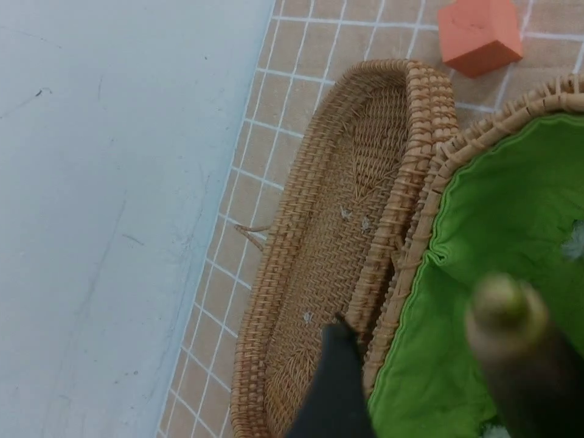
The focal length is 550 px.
(1) Which is the far one, the point at (463,345) or the point at (155,29)? Reply in plain English.
Solution: The point at (155,29) is the farther one.
(2) I need to know if the lid near (347,201) is closer than 20 centimetres to the camera. (yes/no)
Solution: no
(3) What's the camera's distance to the point at (395,143)? (in centimetres) No need to be exact. Reply in plain English.
Solution: Approximately 35 centimetres.
(4) Between the point at (4,141) and the point at (393,240), which is further from where the shot was taken? Reply in plain English.
Solution: The point at (4,141), by depth.
(5) Camera-to-point at (155,291) range? (in centimetres) No need to be exact. Reply in plain English.
Solution: That's 51 centimetres.
(6) Please report the distance between the lens and the point at (407,247). (in centimetres) No need to be exact. Reply in plain English.
Solution: I'd estimate 23 centimetres.
(7) How far apart, point to point, are the point at (463,345) and the lid near (347,201)? (in centimetres) No need to be exact. Reply in plain English.
Solution: Around 15 centimetres, point to point.
(8) Next, the distance between the point at (4,141) and the point at (393,240). (in centimetres) No need to be exact. Reply in plain English.
Solution: 30 centimetres or so.
